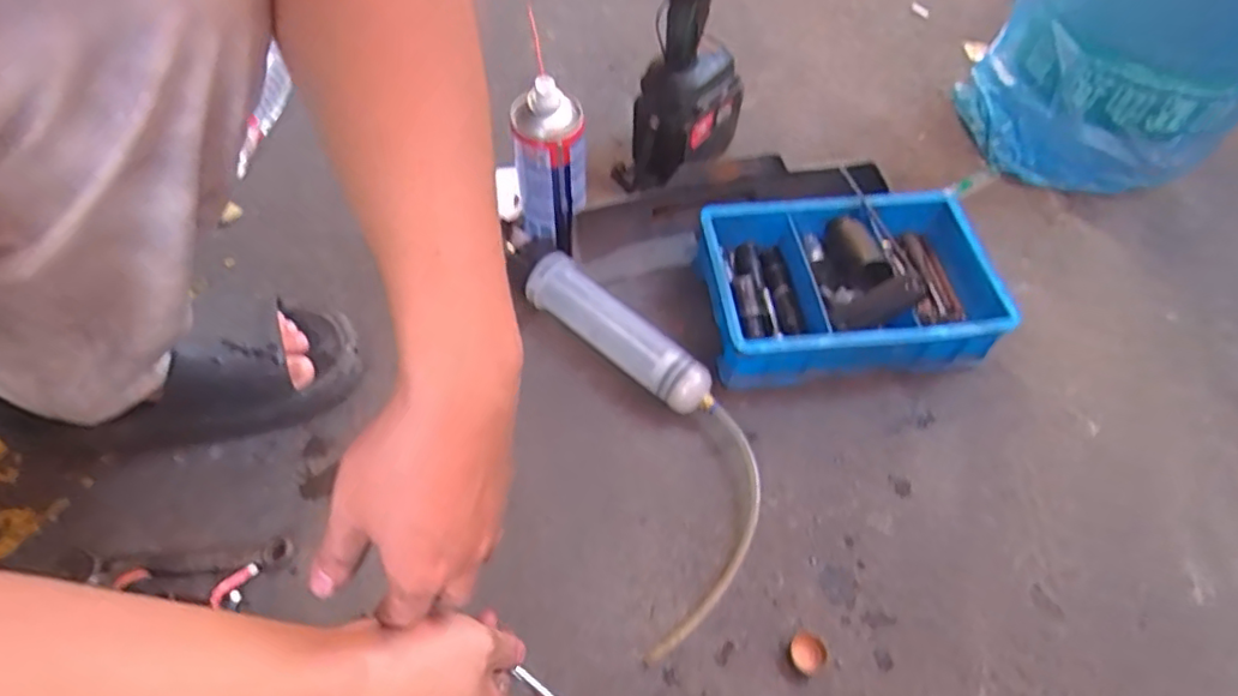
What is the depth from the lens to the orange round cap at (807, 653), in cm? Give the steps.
Edges: (806, 630), (806, 676)
Physical size across the line of sight ≈ 3.4 cm
Size in pixels = 676 - 630 = 46 px
Focal length ≈ 680 px
Depth = focal length · physical size / size in pixels = 680 · 3.4 / 46 = 50.3 cm
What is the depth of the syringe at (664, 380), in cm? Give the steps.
Edges: (529, 243), (665, 657)
Physical size across the line of sight ≈ 37.8 cm
Size in pixels = √((665 - 529)² + (657 - 243)²) = 436 px
Depth = focal length · physical size / size in pixels = 680 · 37.8 / 436 = 59.0 cm
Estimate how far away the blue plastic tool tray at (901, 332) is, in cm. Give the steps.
Edges: (709, 300), (998, 272)
Physical size across the line of sight ≈ 27.7 cm
Size in pixels = √((998 - 709)² + (300 - 272)²) = 290 px
Depth = focal length · physical size / size in pixels = 680 · 27.7 / 290 = 65.0 cm
